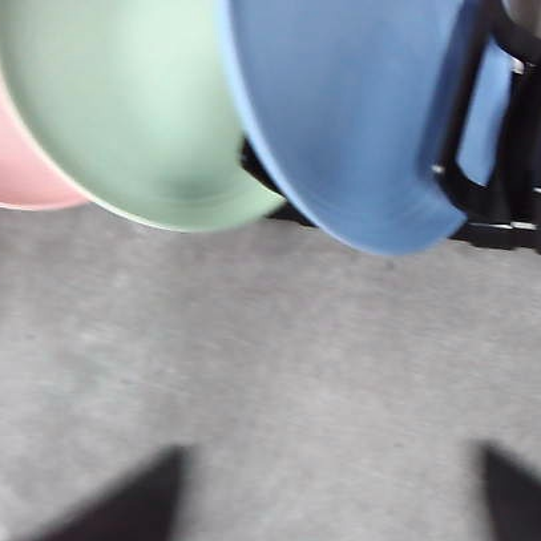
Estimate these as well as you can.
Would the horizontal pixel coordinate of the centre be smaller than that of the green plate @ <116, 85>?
no
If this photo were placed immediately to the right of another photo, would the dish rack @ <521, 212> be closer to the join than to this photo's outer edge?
no
